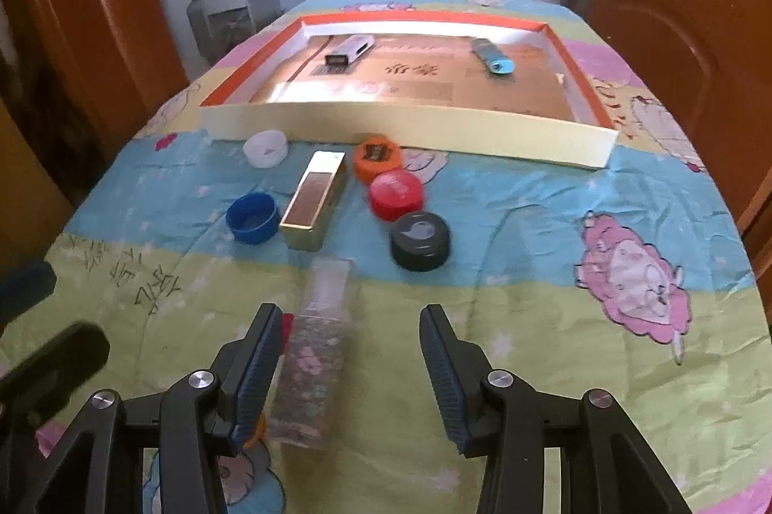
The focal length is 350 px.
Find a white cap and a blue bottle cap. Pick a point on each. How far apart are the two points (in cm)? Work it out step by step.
White cap: pixel (265, 148), depth ≈ 22.9 cm
Blue bottle cap: pixel (251, 218), depth ≈ 19.4 cm
Gap across the image ≈ 4.9 cm
Depth gap = 22.9 − 19.4 = 3.5 cm
Straight-line distance = √(gap across the image² + depth gap²) = √(4.9² + 3.5²) = 6.0 cm
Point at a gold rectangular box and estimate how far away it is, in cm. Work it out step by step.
Pixel: (313, 203)
Opposite edges: (294, 191), (334, 208)
Apparent span = √((334 − 294)² + (208 − 191)²) = 43 px
True span ≈ 2.3 cm
Distance = focal length × true span ÷ apparent span = 350 × 2.3 ÷ 43 = 18.7 cm
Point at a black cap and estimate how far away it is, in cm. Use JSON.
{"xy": [420, 241], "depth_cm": 15.8}
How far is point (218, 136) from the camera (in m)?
0.26
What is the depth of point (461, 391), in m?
0.07
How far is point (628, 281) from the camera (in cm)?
13.6
